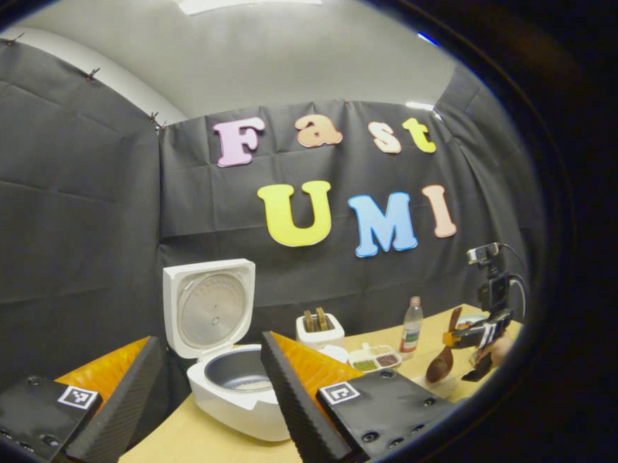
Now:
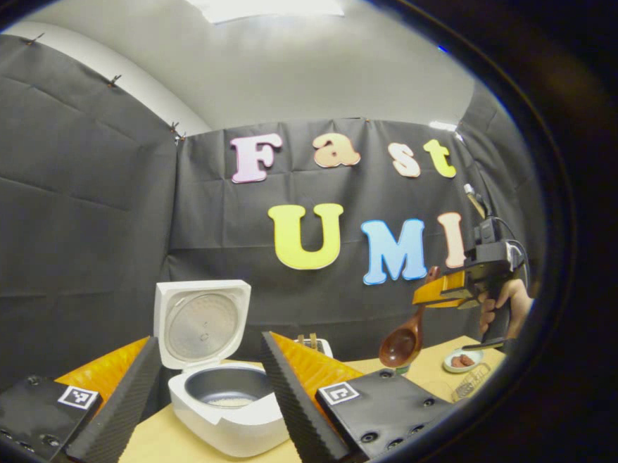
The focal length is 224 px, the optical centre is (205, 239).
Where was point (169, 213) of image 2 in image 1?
[156, 202]
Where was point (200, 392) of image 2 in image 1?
[221, 378]
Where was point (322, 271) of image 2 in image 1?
[315, 247]
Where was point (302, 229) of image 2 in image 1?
[292, 207]
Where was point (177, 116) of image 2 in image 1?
[155, 106]
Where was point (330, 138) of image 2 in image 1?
[311, 119]
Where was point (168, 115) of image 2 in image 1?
[147, 106]
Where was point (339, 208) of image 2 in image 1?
[327, 185]
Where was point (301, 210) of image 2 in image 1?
[290, 188]
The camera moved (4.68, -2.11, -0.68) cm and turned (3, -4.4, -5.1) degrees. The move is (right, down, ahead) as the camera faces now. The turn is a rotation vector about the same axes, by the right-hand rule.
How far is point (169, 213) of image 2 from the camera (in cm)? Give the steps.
Same point in image 1: (156, 202)
Lens distortion: small
With the camera's turn undone = (156, 202) rotated by (-3, 4.4, 5.1) degrees = (177, 211)
Disparity in x = 177 - 169 = 8 px, too small to triangulate
Estimated depth ≈ 128.7 cm
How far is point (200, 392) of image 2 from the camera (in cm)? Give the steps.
Same point in image 1: (221, 378)
Lens distortion: too large to triangulate
Estimated depth ≈ 45.9 cm
